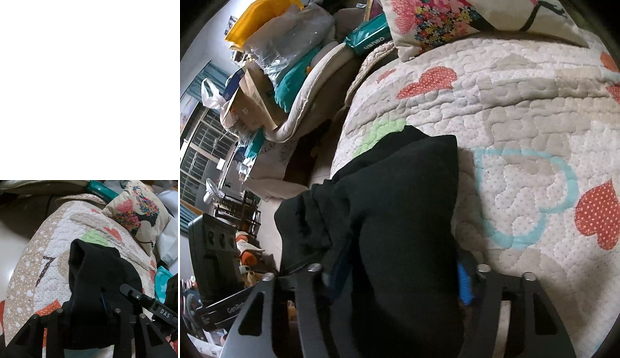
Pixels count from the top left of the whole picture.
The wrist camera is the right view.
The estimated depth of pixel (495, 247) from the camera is 10.8 cm.
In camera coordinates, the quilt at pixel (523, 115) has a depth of 11.9 cm.
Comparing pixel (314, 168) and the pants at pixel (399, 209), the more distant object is pixel (314, 168).
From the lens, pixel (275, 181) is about 89.6 cm away.
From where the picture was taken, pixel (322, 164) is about 105.6 cm away.
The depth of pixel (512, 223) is 10.6 cm.
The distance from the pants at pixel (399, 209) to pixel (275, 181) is 112.6 cm.
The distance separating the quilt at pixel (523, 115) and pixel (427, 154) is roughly 11.1 cm.
